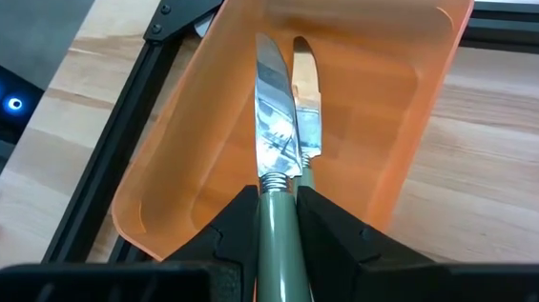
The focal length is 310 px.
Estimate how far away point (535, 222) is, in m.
0.160
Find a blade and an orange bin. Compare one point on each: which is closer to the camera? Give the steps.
Blade: at (278, 151), depth ≈ 10.6 cm
Orange bin: at (379, 19), depth ≈ 18.5 cm
Comparison: 10.6 < 18.5
Closer to the camera: blade
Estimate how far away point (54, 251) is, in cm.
21.8
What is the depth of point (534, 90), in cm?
18.0
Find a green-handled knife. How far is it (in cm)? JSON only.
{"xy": [283, 294], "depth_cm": 7.7}
